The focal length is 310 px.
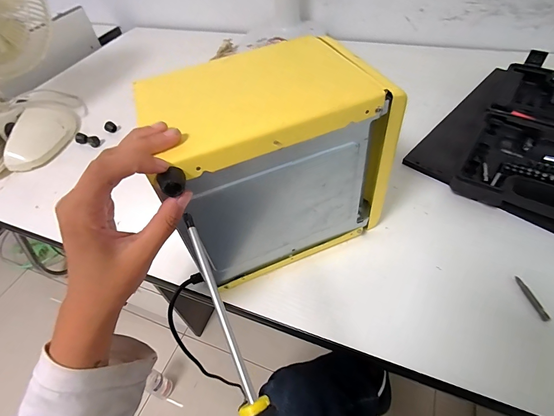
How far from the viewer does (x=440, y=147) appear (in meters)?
0.460

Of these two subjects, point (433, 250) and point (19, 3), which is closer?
point (433, 250)

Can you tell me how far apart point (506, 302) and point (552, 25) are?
1.993 ft

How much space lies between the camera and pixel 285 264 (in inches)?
14.32

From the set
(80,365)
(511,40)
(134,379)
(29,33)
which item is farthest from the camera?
(511,40)

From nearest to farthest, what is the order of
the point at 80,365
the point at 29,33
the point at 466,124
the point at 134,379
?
the point at 80,365 < the point at 134,379 < the point at 466,124 < the point at 29,33

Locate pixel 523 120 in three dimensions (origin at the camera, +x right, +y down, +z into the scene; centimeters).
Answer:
(35.8, -12.6, 45.4)

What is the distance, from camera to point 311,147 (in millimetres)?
257

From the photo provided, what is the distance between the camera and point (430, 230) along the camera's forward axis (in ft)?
1.263

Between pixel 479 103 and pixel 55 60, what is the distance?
977mm

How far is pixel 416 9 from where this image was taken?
65.8 cm

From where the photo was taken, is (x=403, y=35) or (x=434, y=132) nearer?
(x=434, y=132)

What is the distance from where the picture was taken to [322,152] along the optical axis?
26.5cm

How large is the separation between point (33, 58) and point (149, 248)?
581 millimetres

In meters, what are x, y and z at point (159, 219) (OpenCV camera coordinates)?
(-0.083, 0.008, 0.220)

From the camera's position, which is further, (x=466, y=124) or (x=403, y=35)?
(x=403, y=35)

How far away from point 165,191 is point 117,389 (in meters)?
0.174

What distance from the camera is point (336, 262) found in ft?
1.240

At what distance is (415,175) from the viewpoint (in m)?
0.454

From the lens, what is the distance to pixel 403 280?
35.9 cm

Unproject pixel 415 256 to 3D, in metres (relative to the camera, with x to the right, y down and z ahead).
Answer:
(0.164, 0.057, 0.369)

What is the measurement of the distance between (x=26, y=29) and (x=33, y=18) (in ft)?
0.071

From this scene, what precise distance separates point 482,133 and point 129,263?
18.42 inches
